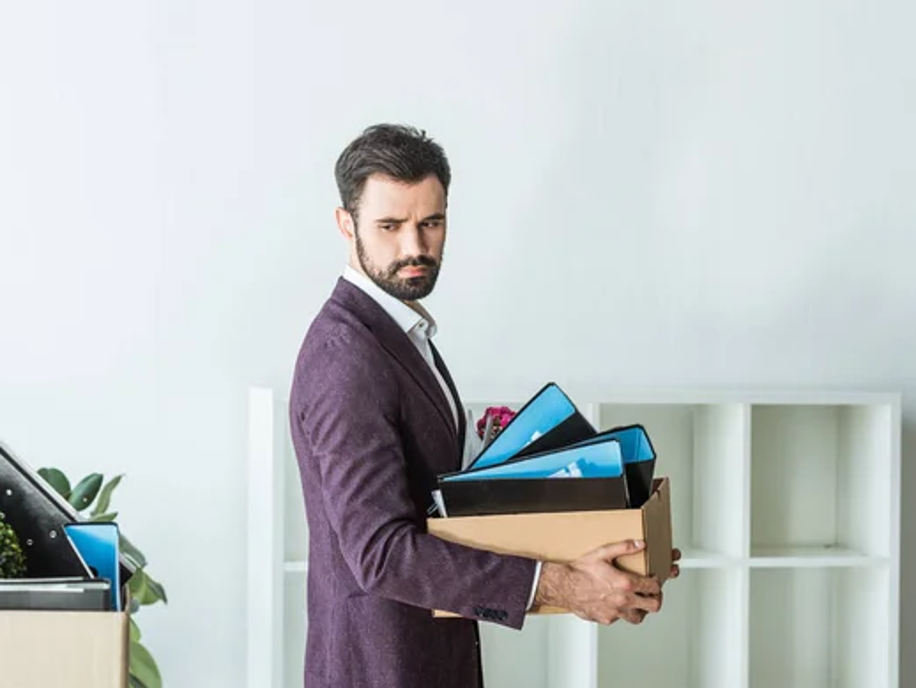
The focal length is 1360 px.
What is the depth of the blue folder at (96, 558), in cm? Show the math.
Opposite edges: (110, 522), (114, 610)
Real size ≈ 8.6 cm
Size in pixels = √((114 - 110)² + (610 - 522)²) = 88 px
Distance from the camera = focal length × real size / size in pixels = 1360 × 8.6 / 88 = 132.9 cm
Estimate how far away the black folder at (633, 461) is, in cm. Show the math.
Opposite edges: (601, 432), (641, 506)
Real size ≈ 10.4 cm
Size in pixels = √((641 - 601)² + (506 - 432)²) = 84 px
Distance from the camera = focal length × real size / size in pixels = 1360 × 10.4 / 84 = 168.4 cm
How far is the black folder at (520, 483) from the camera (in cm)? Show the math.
Opposite edges: (437, 490), (625, 475)
Real size ≈ 22.4 cm
Size in pixels = √((625 - 437)² + (490 - 475)²) = 189 px
Distance from the camera = focal length × real size / size in pixels = 1360 × 22.4 / 189 = 161.2 cm
